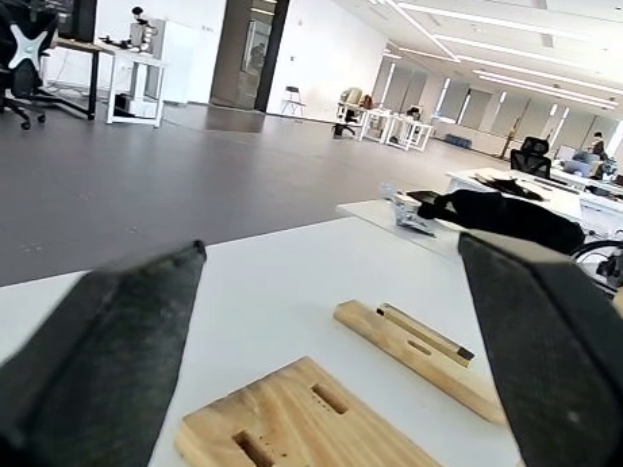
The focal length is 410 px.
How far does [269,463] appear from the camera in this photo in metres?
0.253

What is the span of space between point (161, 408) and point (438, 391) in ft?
1.409

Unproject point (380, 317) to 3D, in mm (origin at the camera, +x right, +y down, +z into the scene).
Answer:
(87, 106, 517)

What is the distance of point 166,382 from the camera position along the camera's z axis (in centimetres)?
8.0

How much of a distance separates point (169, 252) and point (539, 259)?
71 millimetres

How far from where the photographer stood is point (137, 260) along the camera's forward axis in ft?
0.247

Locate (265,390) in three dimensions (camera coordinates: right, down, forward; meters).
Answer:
(-0.034, 0.117, 0.305)

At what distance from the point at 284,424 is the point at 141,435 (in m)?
0.234

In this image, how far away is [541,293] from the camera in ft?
0.212

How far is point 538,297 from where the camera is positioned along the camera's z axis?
6.5 centimetres

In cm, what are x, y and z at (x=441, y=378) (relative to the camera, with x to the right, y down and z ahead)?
(13.9, 15.5, 44.0)

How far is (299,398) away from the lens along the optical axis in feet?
1.009

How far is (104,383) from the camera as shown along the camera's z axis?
0.193 ft

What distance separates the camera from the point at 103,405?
0.058 meters

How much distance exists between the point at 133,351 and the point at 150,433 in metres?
0.018

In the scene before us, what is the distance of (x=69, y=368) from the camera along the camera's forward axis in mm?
52
